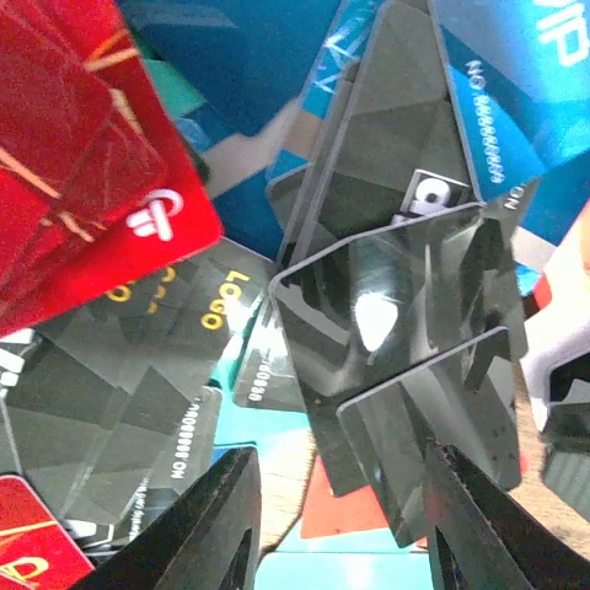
If the gripper moved sideways into the blue VIP card at (550,74), which side of the gripper, right or left, would lead into the contact, as the camera sees it? Right.
Which side of the glossy black card at (400,294) is the midpoint between the glossy black card at (400,294) and the blue VIP card at (550,74), right or left? Right.
If this image were a map with north pointing down, which of the glossy black card at (400,294) or the blue VIP card at (550,74) would lie further north? The glossy black card.
